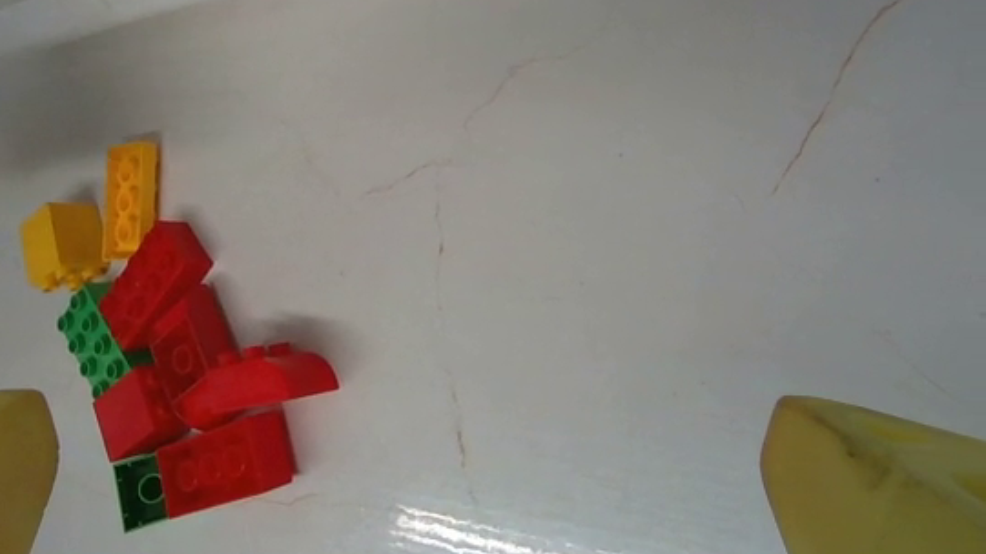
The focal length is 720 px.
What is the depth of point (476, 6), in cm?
29.1
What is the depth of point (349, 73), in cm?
32.4
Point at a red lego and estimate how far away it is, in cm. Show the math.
Pixel: (230, 463)
Edges: (215, 428), (235, 500)
Size in pixels = √((235 - 215)² + (500 - 428)²) = 75 px
Physical size ≈ 3.1 cm
Distance from the camera = focal length · physical size / size in pixels = 720 · 3.1 / 75 = 29.8 cm
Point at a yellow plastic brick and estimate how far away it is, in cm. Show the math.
Pixel: (133, 164)
Edges: (128, 255), (135, 142)
Size in pixels = √((135 - 128)² + (255 - 142)²) = 113 px
Physical size ≈ 6.1 cm
Distance from the camera = focal length · physical size / size in pixels = 720 · 6.1 / 113 = 38.9 cm
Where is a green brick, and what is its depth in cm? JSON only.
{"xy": [104, 363], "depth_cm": 36.9}
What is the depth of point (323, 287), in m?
0.318
